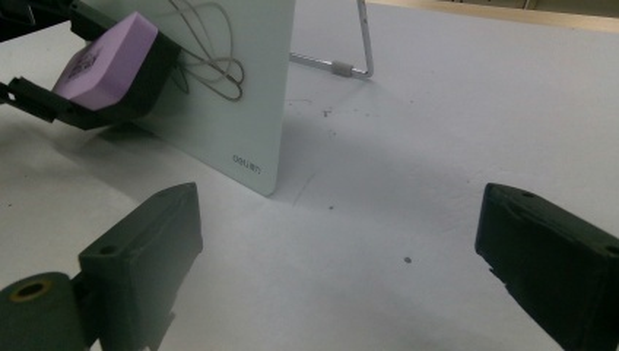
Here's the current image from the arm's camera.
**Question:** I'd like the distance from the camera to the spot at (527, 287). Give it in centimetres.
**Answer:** 7.6

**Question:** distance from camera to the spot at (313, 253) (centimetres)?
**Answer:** 15.0

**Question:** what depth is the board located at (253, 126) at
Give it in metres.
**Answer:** 0.168

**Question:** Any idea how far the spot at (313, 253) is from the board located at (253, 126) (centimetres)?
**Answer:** 7.3

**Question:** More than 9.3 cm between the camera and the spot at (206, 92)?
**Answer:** Yep

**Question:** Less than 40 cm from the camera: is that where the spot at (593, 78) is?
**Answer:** Yep

